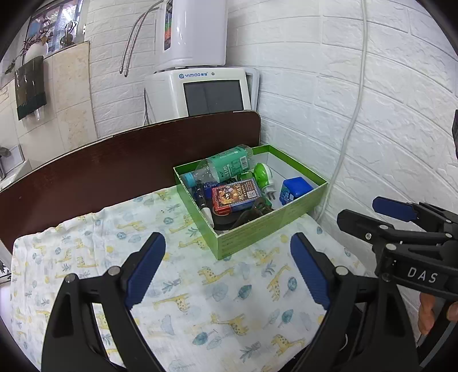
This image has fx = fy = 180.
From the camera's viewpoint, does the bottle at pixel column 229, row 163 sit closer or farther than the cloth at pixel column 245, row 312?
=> Farther.
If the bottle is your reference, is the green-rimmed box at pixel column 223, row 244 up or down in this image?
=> Down.
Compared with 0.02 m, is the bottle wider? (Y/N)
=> Y.
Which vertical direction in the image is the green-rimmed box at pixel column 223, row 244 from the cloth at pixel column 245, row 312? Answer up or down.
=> Up.
